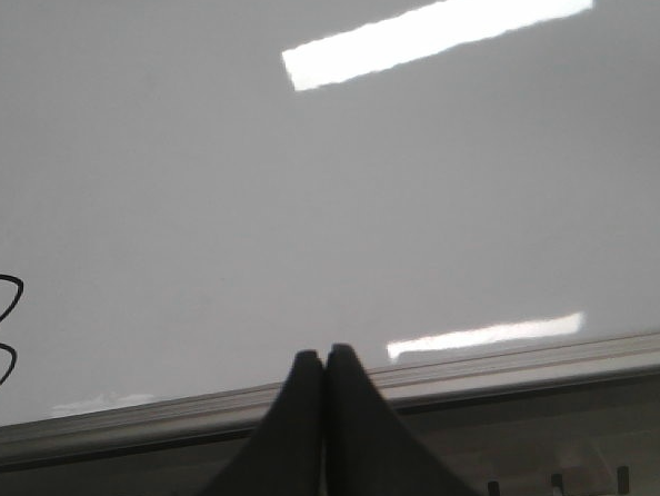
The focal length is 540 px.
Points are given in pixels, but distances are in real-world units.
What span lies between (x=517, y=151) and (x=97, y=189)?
254 millimetres

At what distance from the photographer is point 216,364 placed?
31.0 centimetres

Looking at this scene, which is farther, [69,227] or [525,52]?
[69,227]

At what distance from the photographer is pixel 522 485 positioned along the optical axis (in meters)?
0.357

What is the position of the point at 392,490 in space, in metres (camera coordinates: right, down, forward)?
(0.008, 0.029, 0.067)

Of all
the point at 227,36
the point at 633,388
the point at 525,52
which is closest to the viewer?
the point at 633,388

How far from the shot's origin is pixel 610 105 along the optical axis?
29.3 cm

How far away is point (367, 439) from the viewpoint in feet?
0.260

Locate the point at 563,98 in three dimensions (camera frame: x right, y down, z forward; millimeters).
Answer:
(127, -81, 297)

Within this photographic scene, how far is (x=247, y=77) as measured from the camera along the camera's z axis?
0.336 m

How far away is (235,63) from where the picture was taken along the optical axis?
339 millimetres

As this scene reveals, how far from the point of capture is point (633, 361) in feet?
0.879

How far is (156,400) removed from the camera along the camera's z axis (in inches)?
12.32

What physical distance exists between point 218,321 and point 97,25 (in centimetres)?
21.7

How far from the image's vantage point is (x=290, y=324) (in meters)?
0.305

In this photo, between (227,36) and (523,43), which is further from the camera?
(227,36)

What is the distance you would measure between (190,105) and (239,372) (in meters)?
0.167

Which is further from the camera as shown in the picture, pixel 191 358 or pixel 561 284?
pixel 191 358

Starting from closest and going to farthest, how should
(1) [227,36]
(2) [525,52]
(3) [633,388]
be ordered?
(3) [633,388], (2) [525,52], (1) [227,36]

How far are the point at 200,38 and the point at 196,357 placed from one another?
0.653 feet

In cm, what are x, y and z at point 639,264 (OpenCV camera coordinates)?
(15.6, 0.8, 27.8)

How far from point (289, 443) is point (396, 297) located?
223mm

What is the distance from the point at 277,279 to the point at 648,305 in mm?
192
